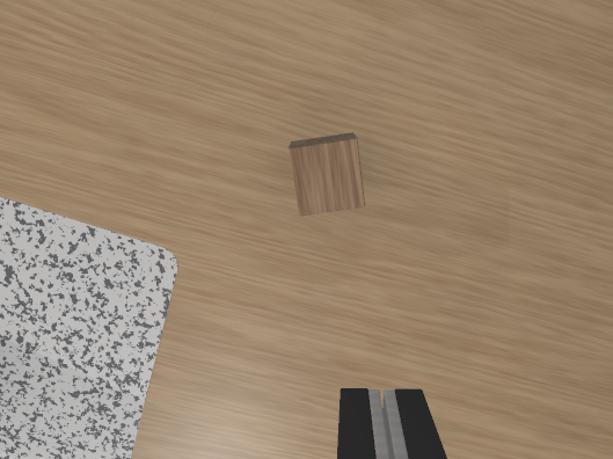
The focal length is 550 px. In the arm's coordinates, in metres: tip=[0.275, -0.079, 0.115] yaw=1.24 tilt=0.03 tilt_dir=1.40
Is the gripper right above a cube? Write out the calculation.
Cube: at (327, 174)
Going straight down, the gripper lands at: (341, 212)
Offset right in the image ~ -0.008 m
Offset up in the image ~ 0.024 m
Image right, in the arm's axes = (cos(yaw), sin(yaw)) = (cos(1.24), sin(1.24)) = (0.325, 0.946)
Image up, in the arm's axes = (-sin(yaw), cos(yaw)) = (-0.946, 0.325)
Move = offset right * image right + offset up * image up = -0.008 * (0.325, 0.946) + 0.024 * (-0.946, 0.325) = (-0.025, 0.000) m
Target = tip + move = (0.275, -0.079) + (-0.025, 0.000) = (0.250, -0.079) m
Distance to move = sqrt((-0.025)**2 + 0.000**2) = 0.025 m
Lined up (within 0.02 m)? 0.025 >= 0.02, so no
